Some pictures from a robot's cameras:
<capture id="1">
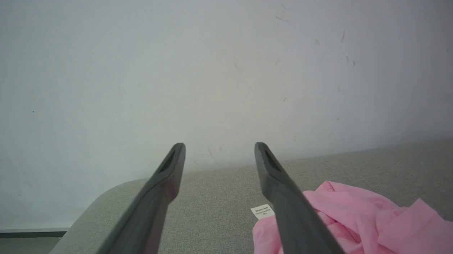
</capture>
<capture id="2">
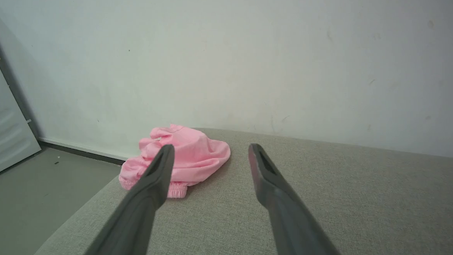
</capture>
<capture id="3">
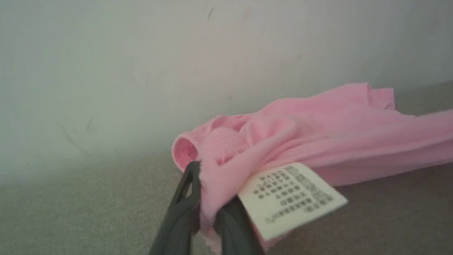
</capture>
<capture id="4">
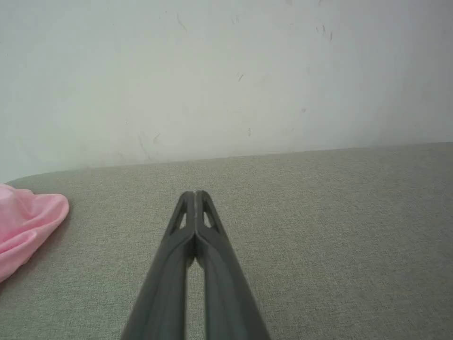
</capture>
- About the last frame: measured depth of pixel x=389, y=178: 380 mm.
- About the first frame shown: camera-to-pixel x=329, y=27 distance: 407 mm.
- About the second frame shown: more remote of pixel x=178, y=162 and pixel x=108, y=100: Pixel x=108, y=100.
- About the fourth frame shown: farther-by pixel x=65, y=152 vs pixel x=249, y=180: 156 mm.
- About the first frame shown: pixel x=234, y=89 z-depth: 478 mm.
